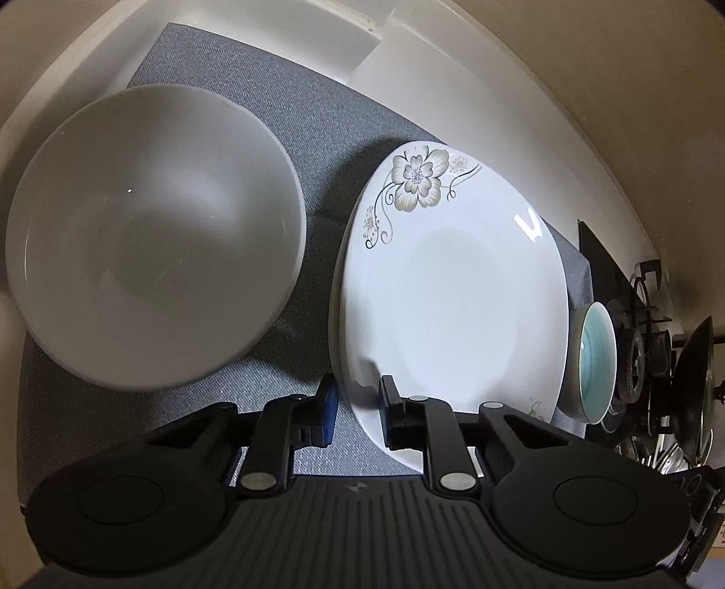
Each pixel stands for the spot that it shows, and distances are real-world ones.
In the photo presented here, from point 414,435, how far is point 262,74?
8.65 inches

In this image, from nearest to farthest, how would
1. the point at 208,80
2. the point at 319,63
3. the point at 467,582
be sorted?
the point at 467,582 → the point at 208,80 → the point at 319,63

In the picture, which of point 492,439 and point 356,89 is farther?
point 356,89

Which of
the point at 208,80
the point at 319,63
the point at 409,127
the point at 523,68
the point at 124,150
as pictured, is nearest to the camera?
the point at 124,150

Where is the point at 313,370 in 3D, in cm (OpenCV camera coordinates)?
(-2.5, 3.7, 18.1)

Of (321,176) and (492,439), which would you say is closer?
(492,439)

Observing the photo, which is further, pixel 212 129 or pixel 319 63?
pixel 319 63

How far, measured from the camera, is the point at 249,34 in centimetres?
17.1

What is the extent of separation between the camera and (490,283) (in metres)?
0.250

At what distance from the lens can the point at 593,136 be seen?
34.3 centimetres

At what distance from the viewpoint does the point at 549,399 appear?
24.3 centimetres

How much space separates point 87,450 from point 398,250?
0.689 ft

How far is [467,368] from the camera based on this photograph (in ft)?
0.751

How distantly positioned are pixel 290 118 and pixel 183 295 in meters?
0.128

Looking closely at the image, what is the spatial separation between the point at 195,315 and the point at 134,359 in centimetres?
3.6

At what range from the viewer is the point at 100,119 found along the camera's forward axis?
0.088m

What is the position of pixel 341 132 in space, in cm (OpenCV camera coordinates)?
(-1.2, -11.3, 20.5)

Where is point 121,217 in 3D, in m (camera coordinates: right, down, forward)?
(-0.110, -0.039, 0.124)

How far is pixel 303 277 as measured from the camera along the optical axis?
0.603ft

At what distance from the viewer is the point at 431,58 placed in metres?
0.280

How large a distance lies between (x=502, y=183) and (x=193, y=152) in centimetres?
21.7

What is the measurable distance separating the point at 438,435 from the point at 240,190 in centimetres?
12.1

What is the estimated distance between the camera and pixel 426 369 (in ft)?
0.688
